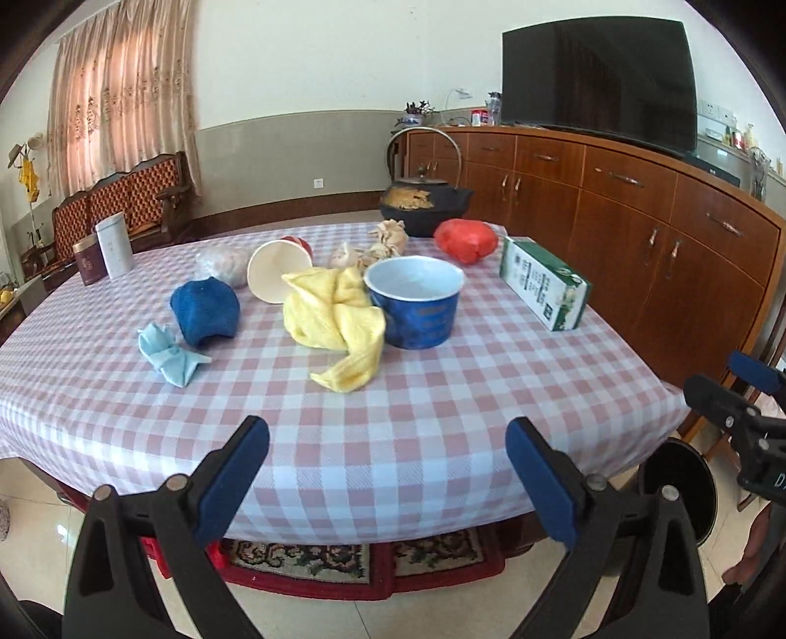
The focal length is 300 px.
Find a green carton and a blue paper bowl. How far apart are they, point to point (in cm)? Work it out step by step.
Green carton: pixel (543, 289), depth ≈ 26.3 cm
Blue paper bowl: pixel (415, 303), depth ≈ 20.9 cm
Difference across the image ≈ 13.6 cm
Depth difference = 26.3 − 20.9 = 5.4 cm
Straight-line distance = √(difference across the image² + depth difference²) = √(13.6² + 5.4²) = 14.6 cm
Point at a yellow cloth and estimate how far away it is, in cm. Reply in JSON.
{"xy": [334, 320], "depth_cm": 20.9}
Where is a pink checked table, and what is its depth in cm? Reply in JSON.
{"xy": [403, 433], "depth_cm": 17.3}
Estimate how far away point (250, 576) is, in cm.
32.1
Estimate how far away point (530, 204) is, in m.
1.078
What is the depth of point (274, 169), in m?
2.150
